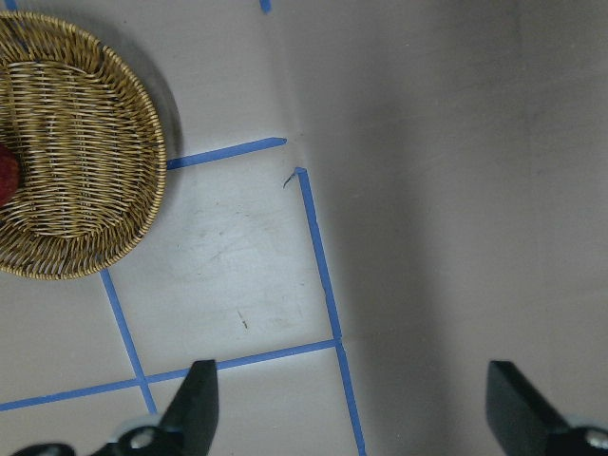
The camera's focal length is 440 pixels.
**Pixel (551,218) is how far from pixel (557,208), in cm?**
about 1.2 cm

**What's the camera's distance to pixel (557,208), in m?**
about 0.465 m

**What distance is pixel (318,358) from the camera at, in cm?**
about 50.3 cm

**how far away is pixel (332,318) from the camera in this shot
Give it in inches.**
about 19.3 in

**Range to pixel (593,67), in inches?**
about 17.0 in

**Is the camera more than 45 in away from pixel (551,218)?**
nope

